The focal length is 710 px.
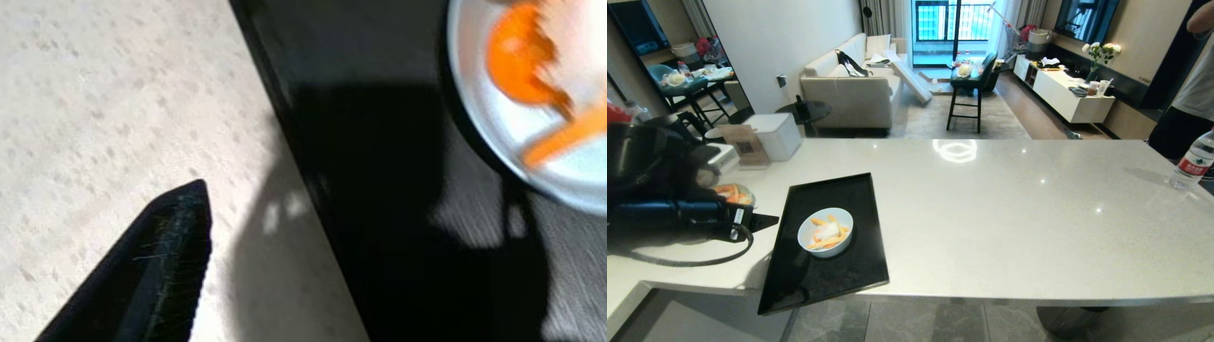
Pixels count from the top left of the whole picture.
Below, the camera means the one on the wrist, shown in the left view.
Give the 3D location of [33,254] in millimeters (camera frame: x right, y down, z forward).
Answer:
(-115, 37, 316)

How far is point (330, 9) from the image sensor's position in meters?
0.303

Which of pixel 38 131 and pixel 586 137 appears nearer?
pixel 586 137

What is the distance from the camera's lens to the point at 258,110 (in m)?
0.309

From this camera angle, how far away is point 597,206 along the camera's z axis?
0.745 ft

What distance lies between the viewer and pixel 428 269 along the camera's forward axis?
282 millimetres

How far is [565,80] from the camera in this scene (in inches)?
9.81

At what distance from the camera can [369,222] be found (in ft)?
0.946

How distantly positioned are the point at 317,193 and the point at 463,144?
0.063 m

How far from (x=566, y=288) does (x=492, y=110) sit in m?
0.078

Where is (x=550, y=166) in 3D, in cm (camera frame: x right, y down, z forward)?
(9.3, -0.2, 26.0)

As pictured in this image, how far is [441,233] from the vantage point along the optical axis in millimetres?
284

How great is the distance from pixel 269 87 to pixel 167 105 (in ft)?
0.168

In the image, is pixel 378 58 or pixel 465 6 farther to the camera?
pixel 378 58

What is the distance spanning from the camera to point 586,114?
0.251m

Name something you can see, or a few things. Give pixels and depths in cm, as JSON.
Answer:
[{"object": "counter", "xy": [88, 114], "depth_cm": 32.0}, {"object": "tray", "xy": [351, 3], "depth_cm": 30.2}]

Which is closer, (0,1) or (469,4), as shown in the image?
(469,4)
